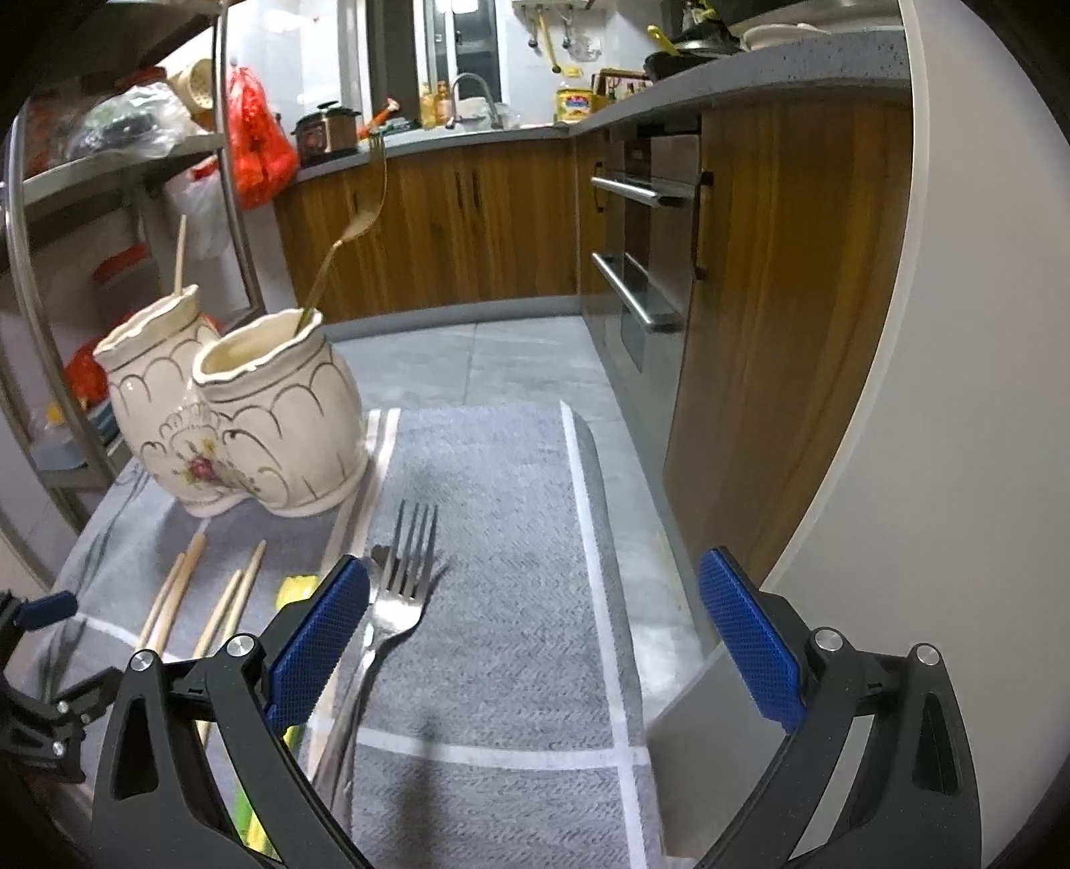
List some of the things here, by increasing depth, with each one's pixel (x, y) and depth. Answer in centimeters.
1. wooden chopstick: [241, 595], 16.3 cm
2. white ceramic utensil holder: [269, 414], 16.4 cm
3. silver fork: [397, 607], 16.4 cm
4. silver oven: [649, 190], 52.2 cm
5. yellow can: [574, 105], 131.0 cm

